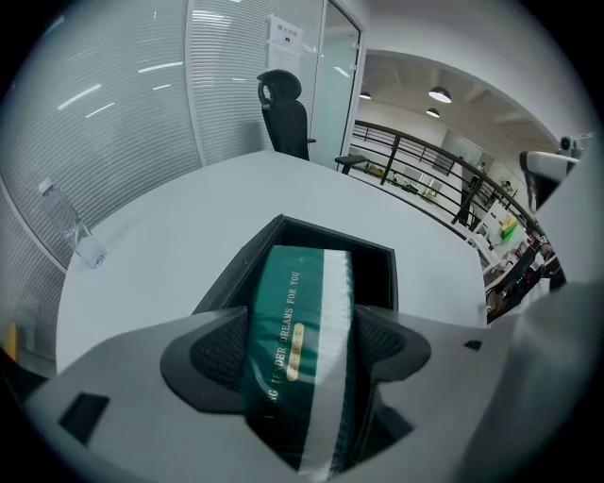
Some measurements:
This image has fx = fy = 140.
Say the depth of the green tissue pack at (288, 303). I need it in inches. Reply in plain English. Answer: Close to 3.3 inches.
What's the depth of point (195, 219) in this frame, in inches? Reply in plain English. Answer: Roughly 10.7 inches.
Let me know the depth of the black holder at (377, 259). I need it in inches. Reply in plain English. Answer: The depth is 5.1 inches.
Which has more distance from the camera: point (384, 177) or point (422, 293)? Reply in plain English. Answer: Looks like point (384, 177).
